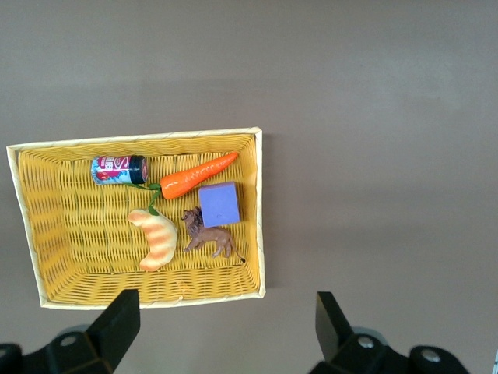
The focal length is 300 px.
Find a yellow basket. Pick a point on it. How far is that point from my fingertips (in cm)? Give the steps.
Where the fingertips would meet: at (231, 298), depth ≈ 16.4 cm
Yellow basket: at (87, 251), depth ≈ 55.7 cm
Ahead = object depth − fingertip depth = 55.7 − 16.4 = 39.3 cm
Right of the fingertips ≈ -29.4 cm
Down from the fingertips ≈ 5.8 cm
Distance = √(ahead² + right² + down²) = √(39.3² + (-29.4)² + 5.8²) = 49.4 cm
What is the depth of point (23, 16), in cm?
48.2
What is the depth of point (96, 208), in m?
0.541
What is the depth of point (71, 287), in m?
0.546
